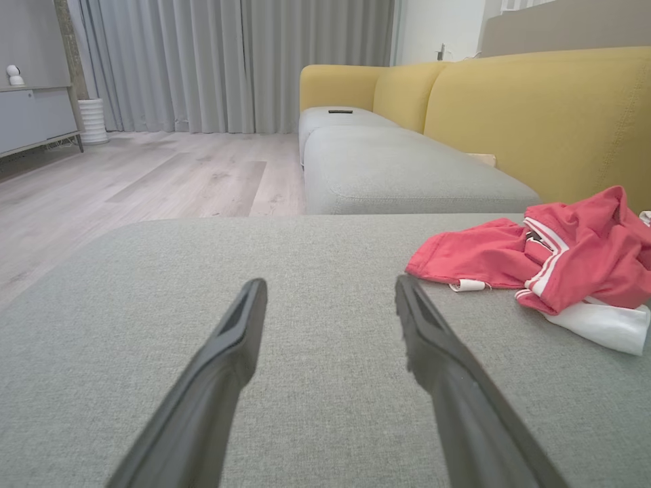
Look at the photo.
Query: From the viewpoint of this shot, is the spot at <186, 42> under 7.8 meters away?
A) No
B) Yes
Result: B
Query: Report the point-to-point distance between the spot at <186, 42> and the spot at <49, 57>.
A) 0.72 meters
B) 1.95 meters
C) 1.18 meters
Result: C
Query: Which is closer to where the photo was taken from, the spot at <26, 85> or the spot at <334, 164>?
A) the spot at <334, 164>
B) the spot at <26, 85>
Result: A
